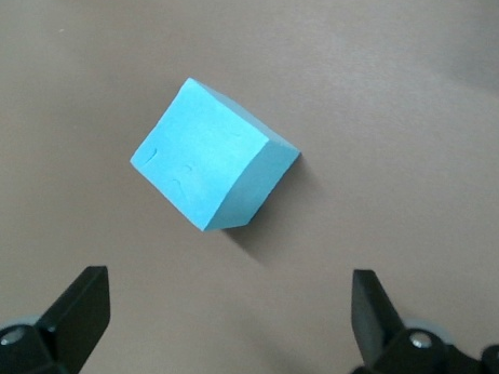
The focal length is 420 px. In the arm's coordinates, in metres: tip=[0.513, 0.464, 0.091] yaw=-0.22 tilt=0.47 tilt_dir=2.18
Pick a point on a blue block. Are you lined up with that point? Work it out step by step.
Blue block: pixel (214, 161)
Spot straight below the gripper: (300, 252)
Offset right in the picture ≈ -0.029 m
Offset up in the picture ≈ 0.052 m
Picture right, in the arm's axes = (cos(yaw), sin(yaw)) = (cos(-0.22), sin(-0.22)) = (0.976, -0.218)
Picture up, in the arm's axes = (-sin(yaw), cos(yaw)) = (0.218, 0.976)
Move = offset right · picture right + offset up · picture up = -0.029 · (0.976, -0.218) + 0.052 · (0.218, 0.976) = (-0.017, 0.057) m
Target = tip + move = (0.513, 0.464) + (-0.017, 0.057) = (0.496, 0.521) m
Length of the move = √((-0.017)² + 0.057²) = 0.059 m
Lined up (within 0.02 m)? 0.059 ≥ 0.02, so no
